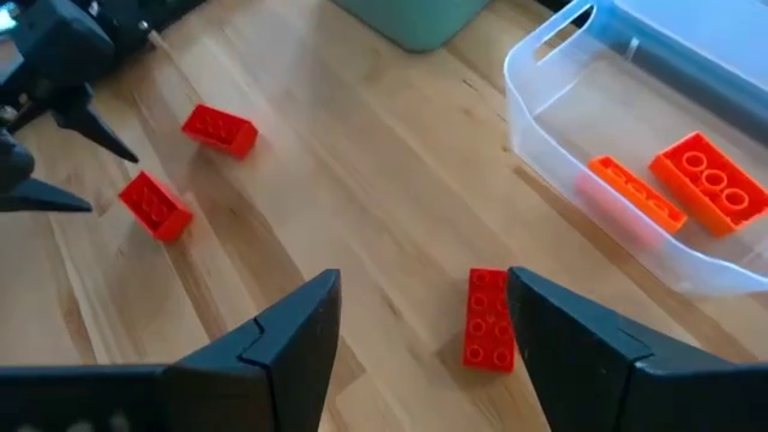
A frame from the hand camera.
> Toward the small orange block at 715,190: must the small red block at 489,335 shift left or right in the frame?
right
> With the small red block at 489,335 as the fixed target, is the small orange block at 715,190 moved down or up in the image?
down
